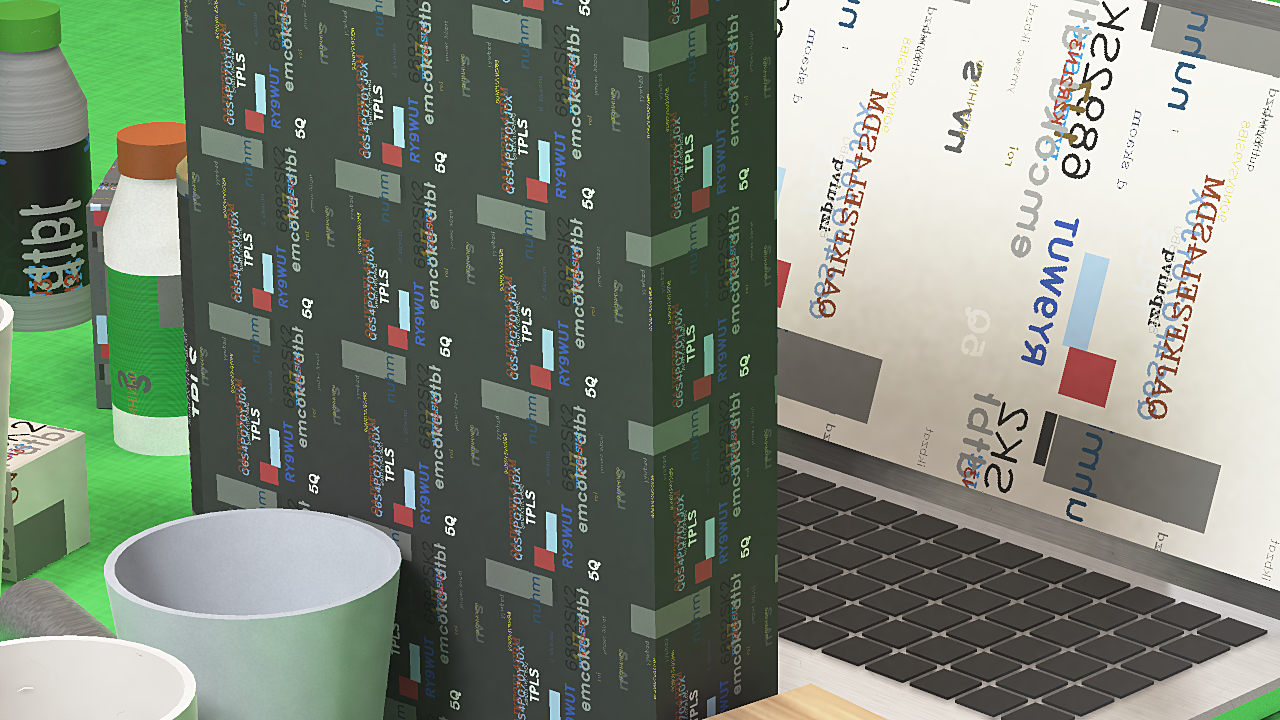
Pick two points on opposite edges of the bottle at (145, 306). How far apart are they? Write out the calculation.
Actual size ≈ 12.1 cm
Endpoints: (144, 123), (146, 454)
Size in the image = √((146 − 144)² + (454 − 123)²) = 331 px
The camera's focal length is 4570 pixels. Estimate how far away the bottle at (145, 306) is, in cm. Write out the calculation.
Depth = focal length × actual size ÷ size in the image = 4570 × 12.1 ÷ 331 = 167.1 cm
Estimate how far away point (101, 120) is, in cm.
207.8
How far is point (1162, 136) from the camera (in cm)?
152.7
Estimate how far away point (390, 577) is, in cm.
130.5
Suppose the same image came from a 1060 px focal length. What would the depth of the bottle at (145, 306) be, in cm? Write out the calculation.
Depth = focal length × actual size ÷ size in the image = 1060 × 12.1 ÷ 331 = 38.7 cm
